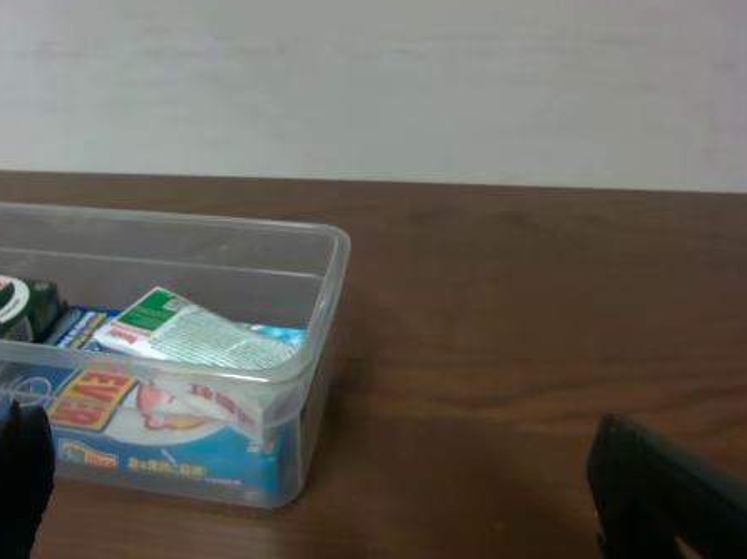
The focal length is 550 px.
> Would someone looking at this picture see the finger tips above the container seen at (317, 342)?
No.
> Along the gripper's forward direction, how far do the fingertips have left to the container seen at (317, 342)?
About 12.8 cm along the axis.
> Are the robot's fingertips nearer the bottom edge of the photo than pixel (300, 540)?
No.
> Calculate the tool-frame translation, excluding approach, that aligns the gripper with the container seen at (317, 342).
It's 0.2 cm to the left and 6.2 cm down.
